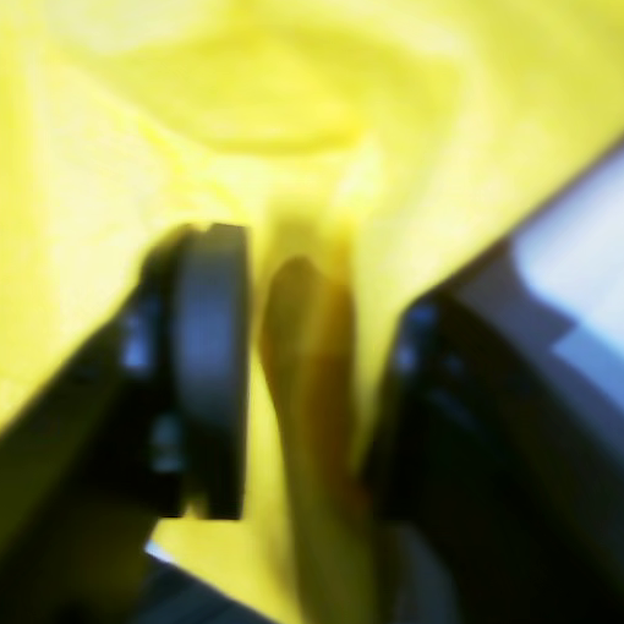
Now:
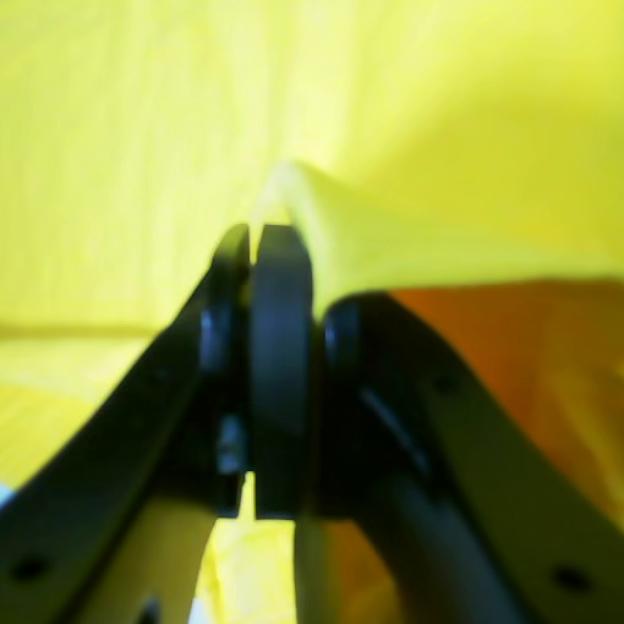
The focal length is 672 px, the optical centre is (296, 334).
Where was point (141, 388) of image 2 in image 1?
on the gripper
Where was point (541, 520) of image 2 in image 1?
on the gripper
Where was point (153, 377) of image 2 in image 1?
on the gripper
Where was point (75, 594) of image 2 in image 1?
on the gripper
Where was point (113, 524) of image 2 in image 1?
on the gripper
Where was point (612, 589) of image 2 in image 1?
on the gripper
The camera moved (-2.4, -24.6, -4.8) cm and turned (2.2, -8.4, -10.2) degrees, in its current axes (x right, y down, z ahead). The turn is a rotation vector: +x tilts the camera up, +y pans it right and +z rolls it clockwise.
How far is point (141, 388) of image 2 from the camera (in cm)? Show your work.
Same point in image 1: it moves with the camera, so can't triangulate
Estimated depth ≈ 8.3 cm
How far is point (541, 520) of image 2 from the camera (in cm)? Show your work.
Same point in image 1: it moves with the camera, so can't triangulate
Estimated depth ≈ 6.3 cm
